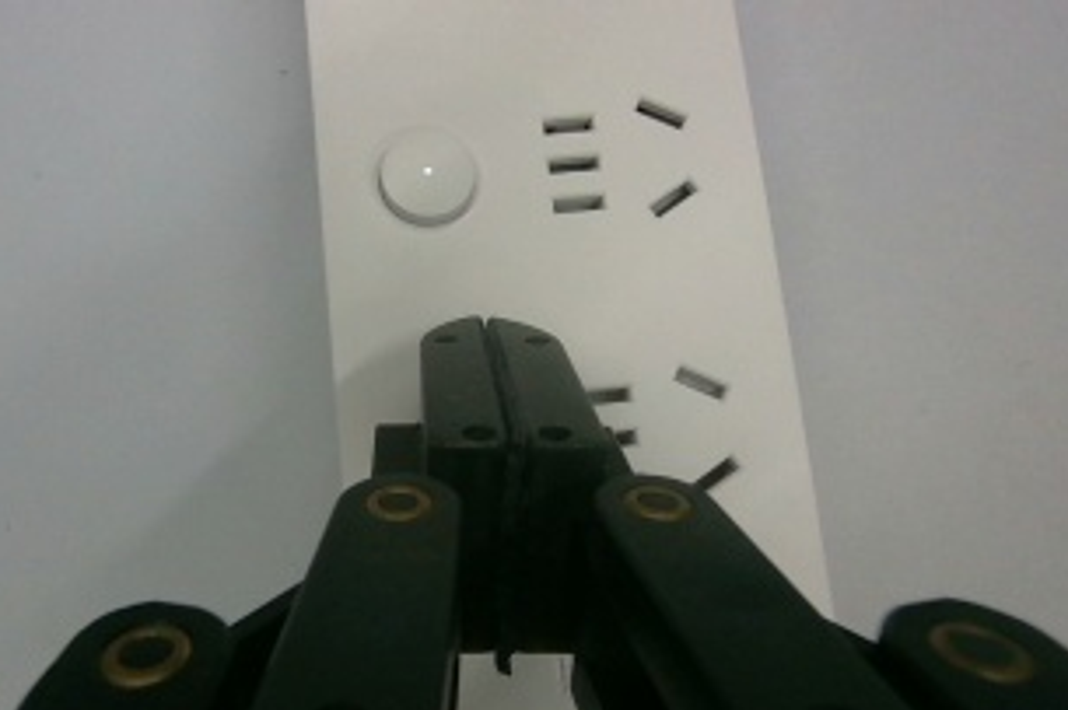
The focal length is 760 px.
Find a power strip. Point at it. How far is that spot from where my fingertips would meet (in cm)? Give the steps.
Where the fingertips would meet: pixel (498, 434), depth ≈ 11.2 cm
Power strip: pixel (541, 187), depth ≈ 11.9 cm
Forward = object depth − fingertip depth = 11.9 − 11.2 = 0.7 cm
Right of the fingertips ≈ 0.7 cm
Down from the fingertips ≈ -3.9 cm
Straight-line distance = √(forward² + right² + down²) = √(0.7² + 0.7² + (-3.9)²) = 4.0 cm
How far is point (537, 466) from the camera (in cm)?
7.8
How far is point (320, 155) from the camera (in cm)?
12.1
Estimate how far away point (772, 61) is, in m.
0.152
